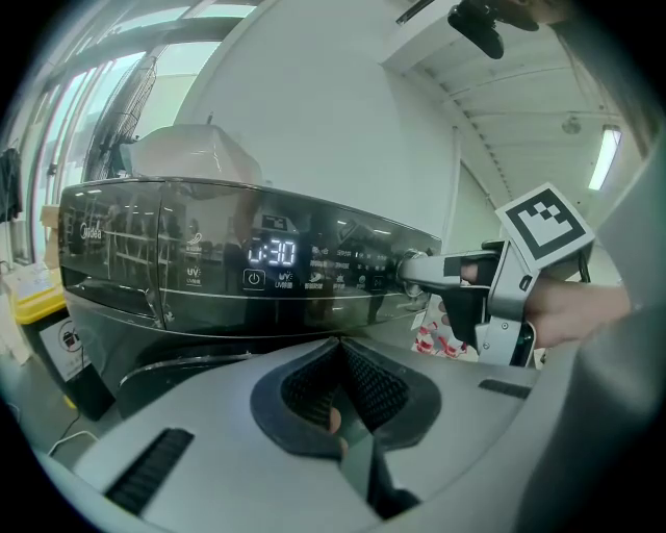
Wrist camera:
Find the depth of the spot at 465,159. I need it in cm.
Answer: 160.2 cm
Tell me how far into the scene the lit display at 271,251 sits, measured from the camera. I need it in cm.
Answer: 12.2 cm
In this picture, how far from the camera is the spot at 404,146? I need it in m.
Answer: 1.008 m
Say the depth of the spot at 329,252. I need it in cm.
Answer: 14.7 cm
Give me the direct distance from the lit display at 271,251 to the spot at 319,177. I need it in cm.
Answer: 85.5 cm
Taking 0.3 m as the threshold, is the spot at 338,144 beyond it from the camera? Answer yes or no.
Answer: yes
